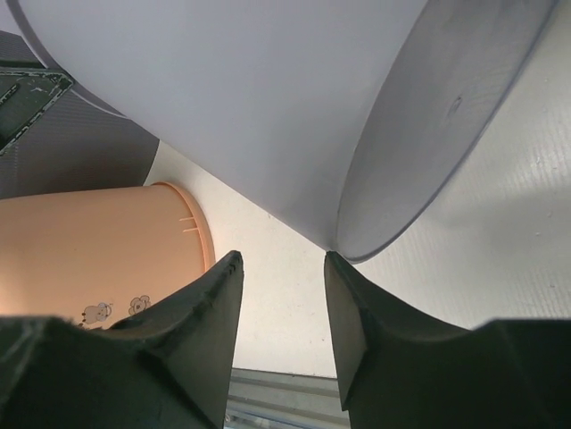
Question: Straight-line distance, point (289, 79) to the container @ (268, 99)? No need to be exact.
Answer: Straight line: 1cm.

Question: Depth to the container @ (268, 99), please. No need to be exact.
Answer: The container @ (268, 99) sits about 11cm away.

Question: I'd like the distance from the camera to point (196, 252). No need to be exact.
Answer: About 49cm from the camera.

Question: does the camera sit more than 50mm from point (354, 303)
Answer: yes

